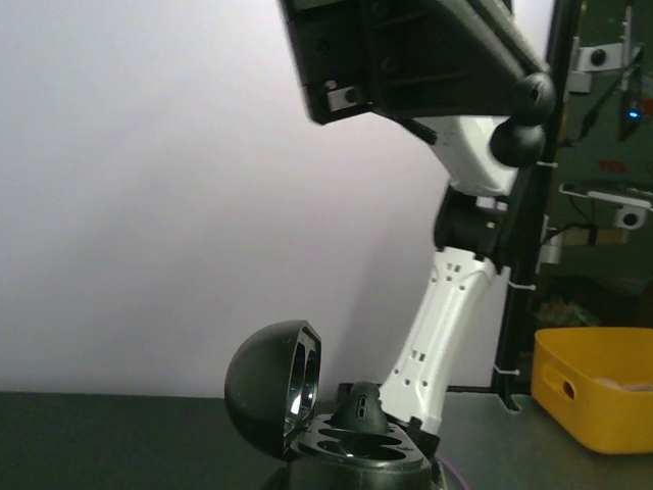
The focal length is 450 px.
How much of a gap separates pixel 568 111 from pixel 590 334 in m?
0.41

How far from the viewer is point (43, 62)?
2.193 ft

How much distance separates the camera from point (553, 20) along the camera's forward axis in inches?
25.80

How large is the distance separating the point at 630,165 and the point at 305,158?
2.62m

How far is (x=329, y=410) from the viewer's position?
2.397 ft

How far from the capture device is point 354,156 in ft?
2.33

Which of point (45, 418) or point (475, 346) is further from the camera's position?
point (475, 346)

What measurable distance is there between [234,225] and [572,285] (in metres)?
2.72

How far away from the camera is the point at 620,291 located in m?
2.79

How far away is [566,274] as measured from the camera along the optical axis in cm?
277.4

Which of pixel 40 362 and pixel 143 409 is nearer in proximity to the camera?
pixel 143 409

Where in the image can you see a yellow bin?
[643,383]

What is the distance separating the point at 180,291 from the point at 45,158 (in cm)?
28.6

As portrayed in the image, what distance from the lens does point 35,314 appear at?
75.7 cm

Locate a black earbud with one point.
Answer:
(363, 403)

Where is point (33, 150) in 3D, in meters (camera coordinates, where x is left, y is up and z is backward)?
(0.446, 0.144, -0.696)

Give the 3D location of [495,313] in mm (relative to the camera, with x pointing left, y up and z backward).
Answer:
(-301, -123, -772)

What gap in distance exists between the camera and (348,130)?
0.70 meters

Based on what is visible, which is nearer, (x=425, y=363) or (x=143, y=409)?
(x=425, y=363)

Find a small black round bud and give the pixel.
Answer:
(518,143)
